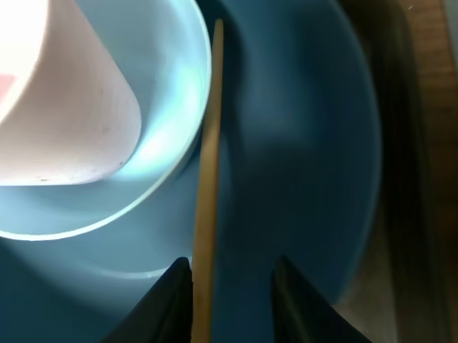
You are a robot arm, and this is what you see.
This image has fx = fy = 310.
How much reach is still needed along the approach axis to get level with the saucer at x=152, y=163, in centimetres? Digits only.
6.3

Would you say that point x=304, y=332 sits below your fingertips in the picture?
yes

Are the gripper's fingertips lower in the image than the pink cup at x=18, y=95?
yes

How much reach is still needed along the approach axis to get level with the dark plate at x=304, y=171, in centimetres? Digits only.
5.1

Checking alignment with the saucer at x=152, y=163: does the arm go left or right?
left

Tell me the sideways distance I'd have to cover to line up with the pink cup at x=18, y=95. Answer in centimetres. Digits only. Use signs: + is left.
4.5

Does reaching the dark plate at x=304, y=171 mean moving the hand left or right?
right

